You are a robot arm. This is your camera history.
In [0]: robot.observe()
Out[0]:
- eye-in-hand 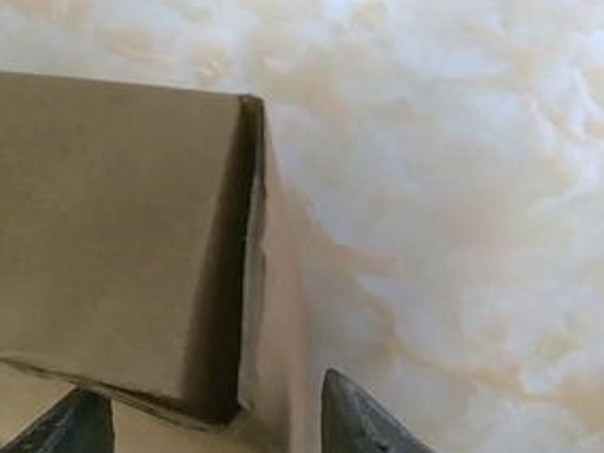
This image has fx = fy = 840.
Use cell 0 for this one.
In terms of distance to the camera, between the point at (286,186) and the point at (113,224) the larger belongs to the point at (286,186).
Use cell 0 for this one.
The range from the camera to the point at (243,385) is 12 cm.
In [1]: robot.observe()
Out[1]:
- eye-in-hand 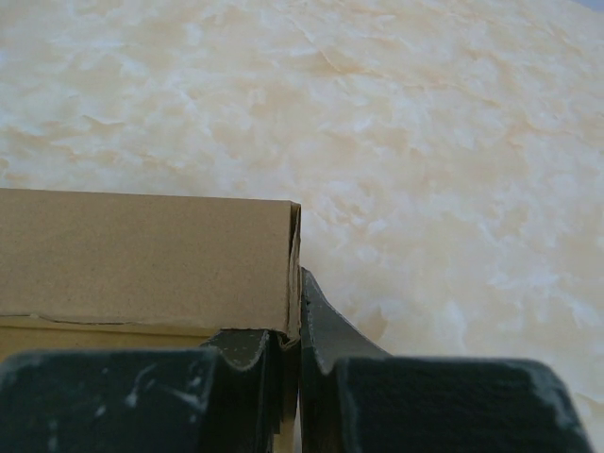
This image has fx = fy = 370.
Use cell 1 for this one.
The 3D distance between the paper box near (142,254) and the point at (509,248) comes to 23 cm.
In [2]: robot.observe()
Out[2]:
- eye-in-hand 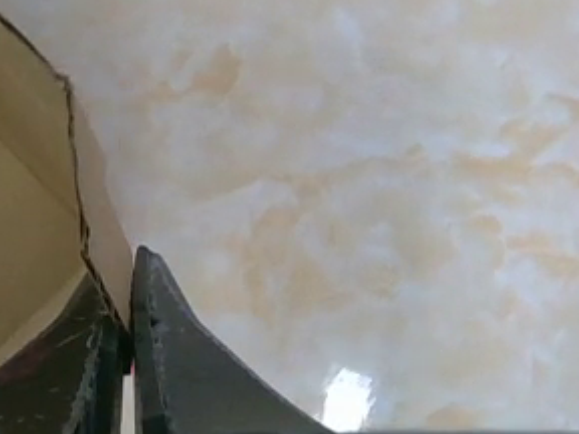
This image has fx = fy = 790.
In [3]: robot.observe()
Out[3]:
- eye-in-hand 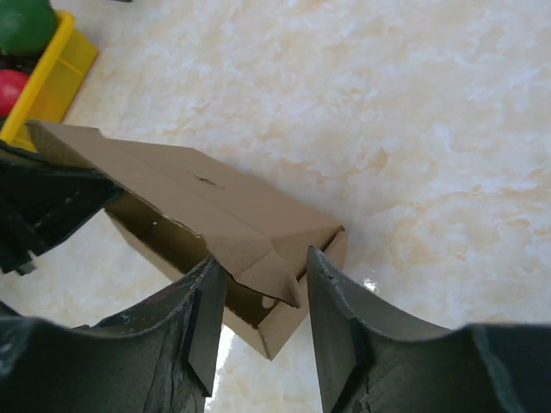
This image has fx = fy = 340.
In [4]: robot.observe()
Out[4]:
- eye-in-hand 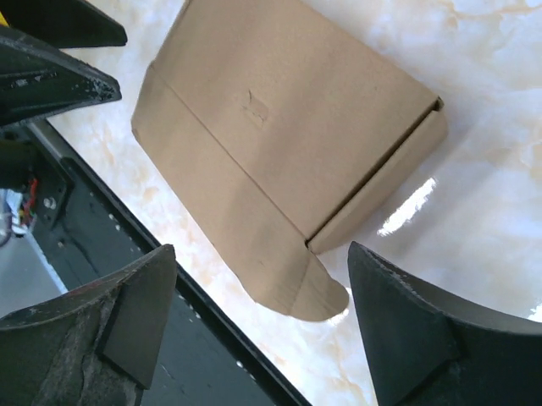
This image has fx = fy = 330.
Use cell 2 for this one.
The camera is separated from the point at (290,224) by 29 cm.
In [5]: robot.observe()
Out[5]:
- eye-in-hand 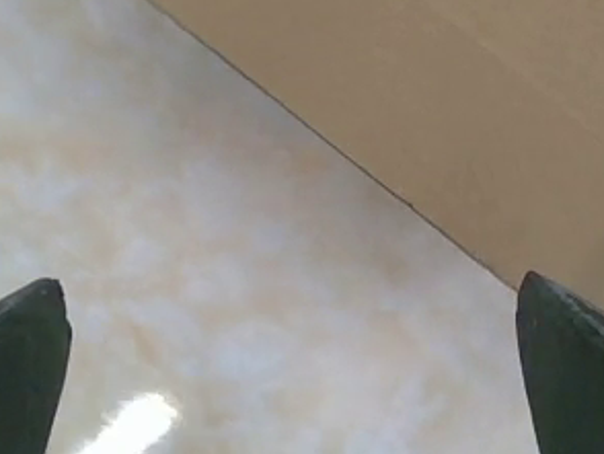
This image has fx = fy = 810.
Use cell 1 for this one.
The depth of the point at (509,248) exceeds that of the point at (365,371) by 21 cm.
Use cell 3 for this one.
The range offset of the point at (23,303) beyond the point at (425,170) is 16 cm.
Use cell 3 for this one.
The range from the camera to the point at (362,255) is 27 cm.
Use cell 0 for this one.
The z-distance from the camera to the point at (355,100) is 23 cm.
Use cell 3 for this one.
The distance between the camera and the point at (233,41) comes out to 40 cm.
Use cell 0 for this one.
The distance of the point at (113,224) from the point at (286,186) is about 11 cm.
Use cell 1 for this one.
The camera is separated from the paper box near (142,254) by 10 cm.
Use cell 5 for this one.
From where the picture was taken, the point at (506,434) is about 35 cm away.
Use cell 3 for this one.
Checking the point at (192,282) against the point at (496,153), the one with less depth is the point at (192,282).
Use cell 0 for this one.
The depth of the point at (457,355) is 21 cm.
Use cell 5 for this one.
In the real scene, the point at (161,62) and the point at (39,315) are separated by 27 cm, point to point.
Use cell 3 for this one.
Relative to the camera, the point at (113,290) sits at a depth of 37 cm.
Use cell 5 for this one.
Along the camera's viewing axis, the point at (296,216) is 37 cm out.
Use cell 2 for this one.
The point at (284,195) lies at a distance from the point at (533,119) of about 10 cm.
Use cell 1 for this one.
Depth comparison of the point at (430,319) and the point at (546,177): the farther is the point at (546,177).
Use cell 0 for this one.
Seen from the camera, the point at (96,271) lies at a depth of 12 cm.
